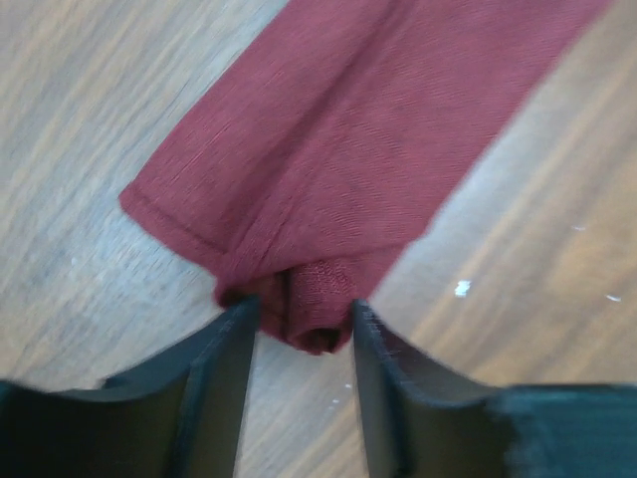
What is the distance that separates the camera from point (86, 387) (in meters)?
0.17

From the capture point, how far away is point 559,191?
188mm

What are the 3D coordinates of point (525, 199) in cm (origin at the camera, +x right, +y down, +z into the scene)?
(9.6, -2.0, 18.6)

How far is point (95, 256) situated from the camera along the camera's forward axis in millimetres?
160

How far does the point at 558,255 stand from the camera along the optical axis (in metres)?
0.19

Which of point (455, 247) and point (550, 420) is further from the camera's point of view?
point (455, 247)

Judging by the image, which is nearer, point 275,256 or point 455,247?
point 275,256

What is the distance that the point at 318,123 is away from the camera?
0.486ft

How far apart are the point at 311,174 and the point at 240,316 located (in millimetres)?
59

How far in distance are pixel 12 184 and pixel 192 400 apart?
137 millimetres

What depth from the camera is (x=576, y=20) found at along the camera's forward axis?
0.15 m

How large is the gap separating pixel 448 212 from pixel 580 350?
112 millimetres

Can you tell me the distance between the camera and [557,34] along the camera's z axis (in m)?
0.15

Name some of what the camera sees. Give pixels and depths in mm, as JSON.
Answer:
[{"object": "napkin", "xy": [339, 149], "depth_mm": 147}]

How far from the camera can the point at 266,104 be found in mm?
149

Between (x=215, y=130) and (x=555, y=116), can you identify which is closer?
(x=215, y=130)

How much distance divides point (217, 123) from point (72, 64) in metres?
0.06

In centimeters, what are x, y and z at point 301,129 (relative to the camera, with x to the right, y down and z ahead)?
(-0.9, -4.4, 15.1)
